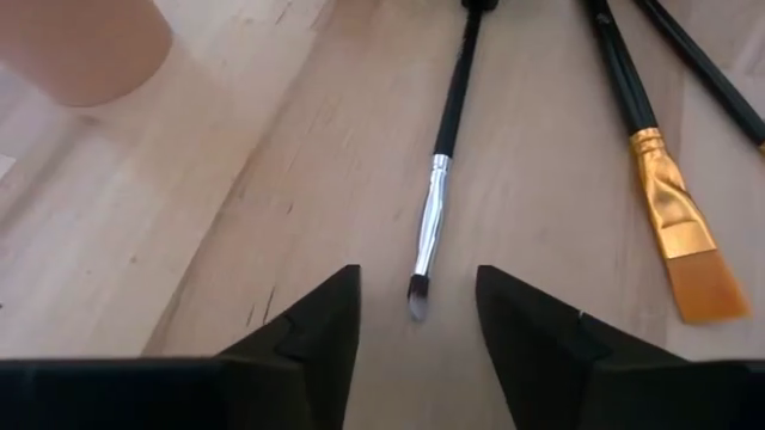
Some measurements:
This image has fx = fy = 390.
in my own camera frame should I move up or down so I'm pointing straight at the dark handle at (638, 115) Up from the camera's view.
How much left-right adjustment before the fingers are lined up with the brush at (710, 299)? 7.8 centimeters to the right or so.
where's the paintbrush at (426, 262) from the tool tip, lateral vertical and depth 0.2 centimeters to the right, 0.3 centimeters up and 0.8 centimeters forward to reach the paintbrush at (426, 262).
